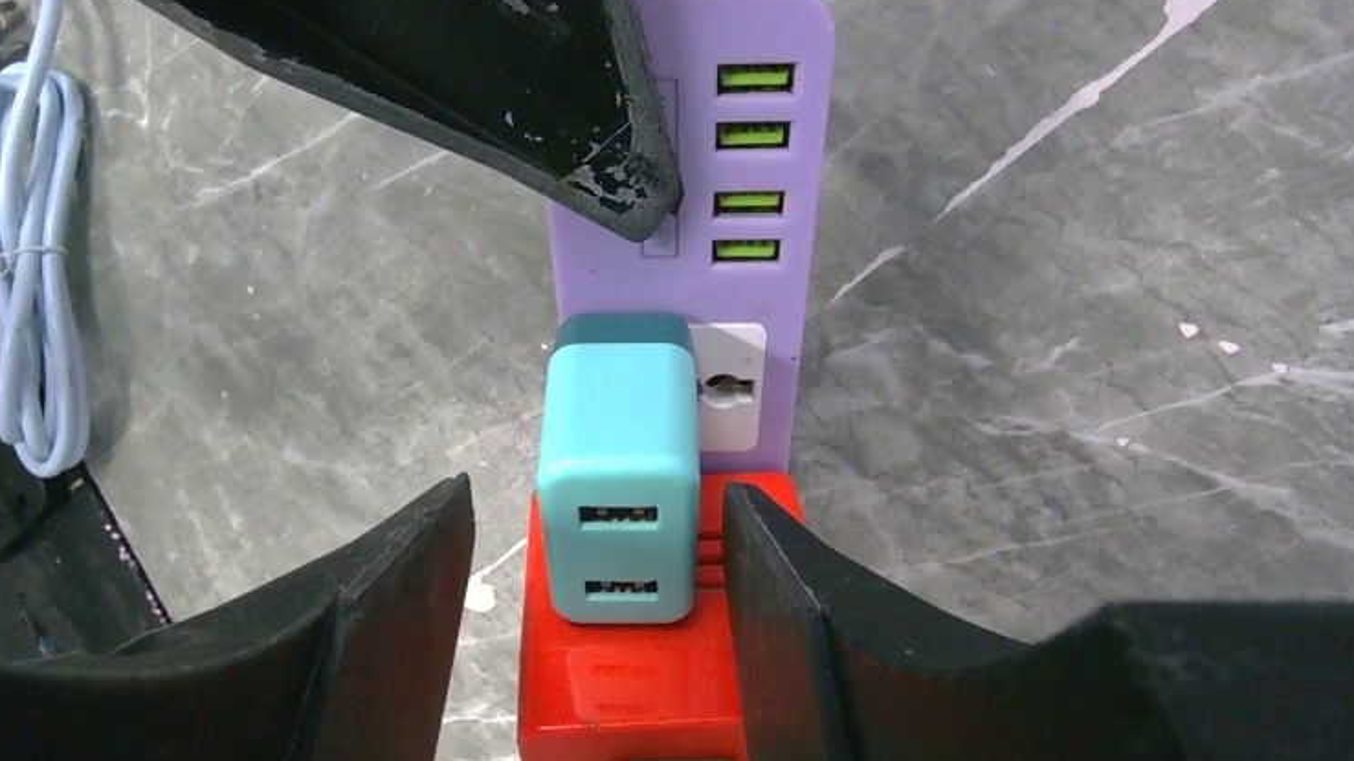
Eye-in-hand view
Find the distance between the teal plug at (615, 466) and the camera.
Around 5.1 in.

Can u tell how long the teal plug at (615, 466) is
Around 2.2 in.

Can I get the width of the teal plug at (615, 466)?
Around 1.0 in.

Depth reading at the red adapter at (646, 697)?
Around 5.2 in.

